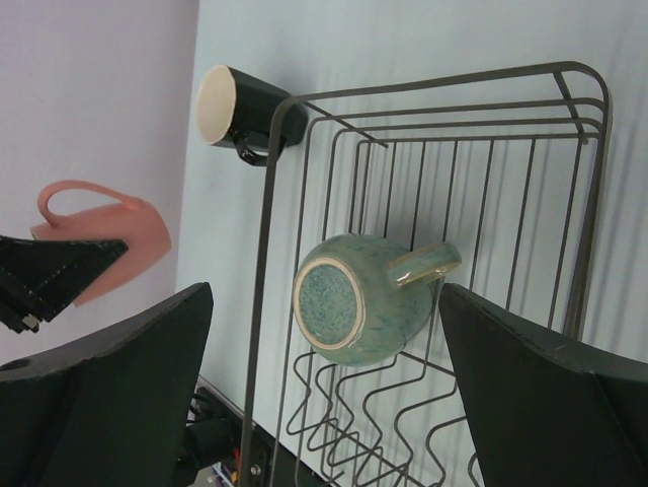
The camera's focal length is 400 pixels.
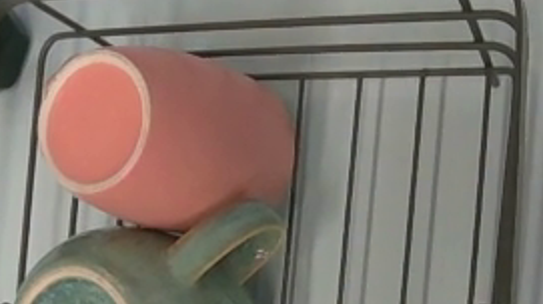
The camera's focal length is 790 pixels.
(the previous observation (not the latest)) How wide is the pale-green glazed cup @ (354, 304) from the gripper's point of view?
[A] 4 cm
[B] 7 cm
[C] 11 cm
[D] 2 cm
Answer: C
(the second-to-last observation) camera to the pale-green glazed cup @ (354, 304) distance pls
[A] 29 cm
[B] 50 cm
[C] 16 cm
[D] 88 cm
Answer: A
